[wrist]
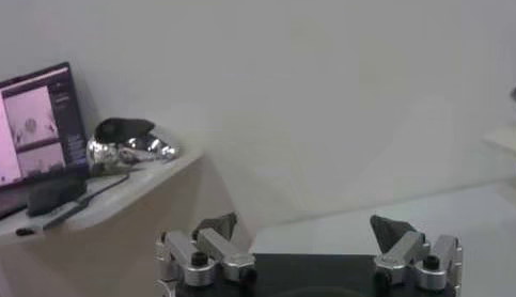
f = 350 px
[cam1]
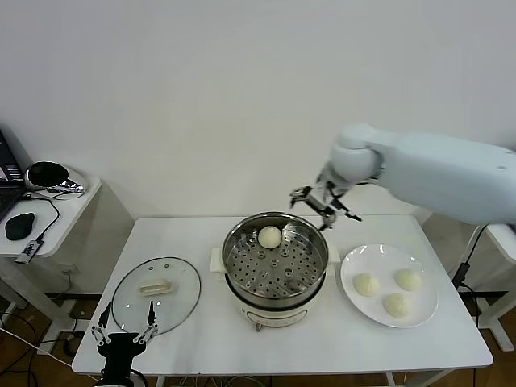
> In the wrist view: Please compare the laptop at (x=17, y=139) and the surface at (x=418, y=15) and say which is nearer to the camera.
the surface at (x=418, y=15)
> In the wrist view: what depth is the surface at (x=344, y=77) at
26.6 in
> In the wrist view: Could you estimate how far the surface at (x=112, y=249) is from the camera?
36.3 in
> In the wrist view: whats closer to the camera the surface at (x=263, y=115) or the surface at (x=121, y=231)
the surface at (x=263, y=115)
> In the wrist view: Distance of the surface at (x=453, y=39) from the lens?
23.8 in
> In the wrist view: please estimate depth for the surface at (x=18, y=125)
34.3 in
